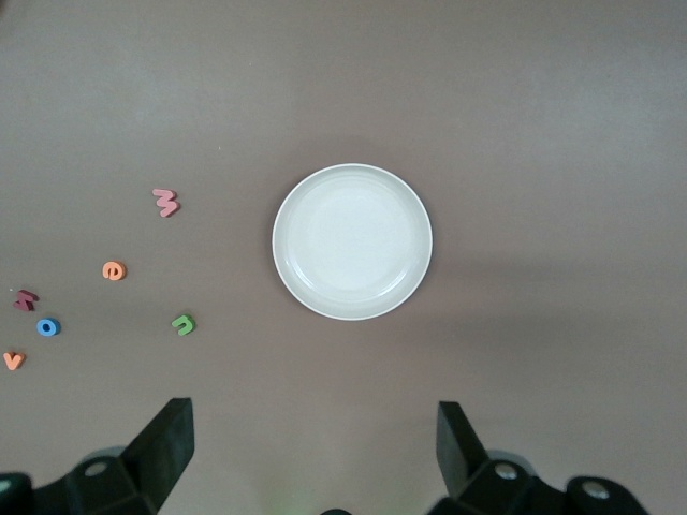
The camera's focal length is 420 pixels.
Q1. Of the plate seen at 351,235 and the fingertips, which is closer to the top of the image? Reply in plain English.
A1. The plate seen at 351,235 is closer to the top edge than the fingertips.

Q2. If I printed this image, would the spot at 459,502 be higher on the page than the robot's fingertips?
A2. No.

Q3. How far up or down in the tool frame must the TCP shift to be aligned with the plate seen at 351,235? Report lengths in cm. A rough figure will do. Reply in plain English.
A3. In the gripper's frame, the vertical correction needed to align with the plate seen at 351,235 is 5 cm up.

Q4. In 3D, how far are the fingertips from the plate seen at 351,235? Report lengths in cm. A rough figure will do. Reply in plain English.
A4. Measured at the fingertips, my distance to the plate seen at 351,235 is 38 cm.

